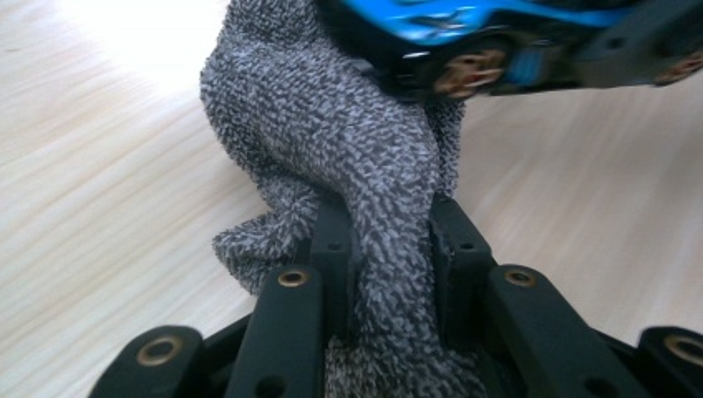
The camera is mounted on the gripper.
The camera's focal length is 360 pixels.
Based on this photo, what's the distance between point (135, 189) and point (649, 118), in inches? 11.5 inches
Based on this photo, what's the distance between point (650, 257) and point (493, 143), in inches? 3.7 inches
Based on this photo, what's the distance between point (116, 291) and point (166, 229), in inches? 1.2 inches
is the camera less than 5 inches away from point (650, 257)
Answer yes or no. No.
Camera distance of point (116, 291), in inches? Its depth is about 5.7 inches.
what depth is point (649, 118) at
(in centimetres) The camera is 22.0 centimetres from point (649, 118).
